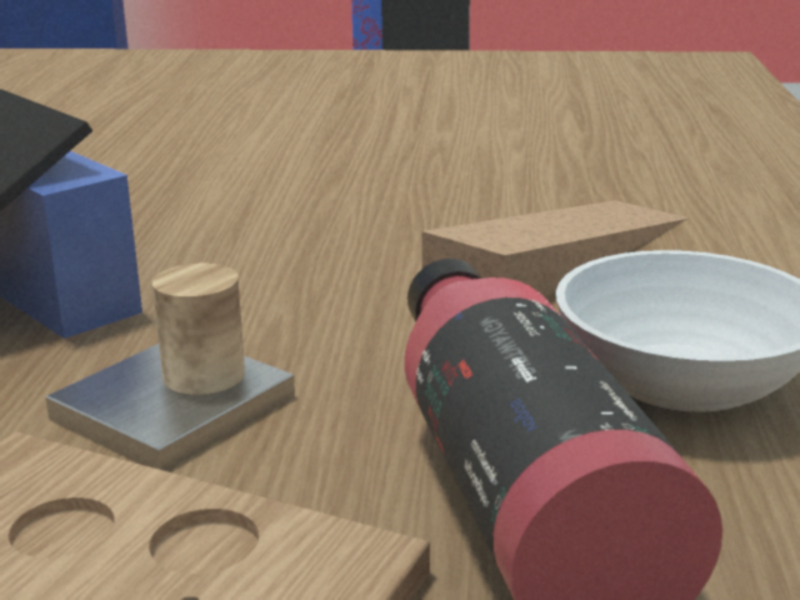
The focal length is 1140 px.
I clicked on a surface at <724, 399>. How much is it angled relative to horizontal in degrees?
52°

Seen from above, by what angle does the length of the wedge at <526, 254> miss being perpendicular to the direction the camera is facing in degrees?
49°

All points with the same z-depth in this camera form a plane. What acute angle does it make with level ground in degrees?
66°

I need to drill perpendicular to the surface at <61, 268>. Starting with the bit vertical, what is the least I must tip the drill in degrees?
90°

